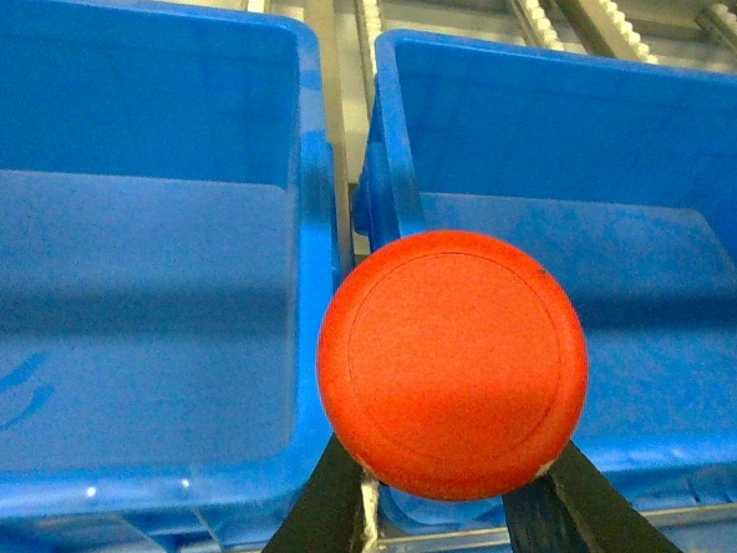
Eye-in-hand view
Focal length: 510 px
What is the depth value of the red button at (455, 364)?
0.065 metres
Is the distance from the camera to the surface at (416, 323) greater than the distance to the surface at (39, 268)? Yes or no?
no
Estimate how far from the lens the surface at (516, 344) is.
0.066 metres
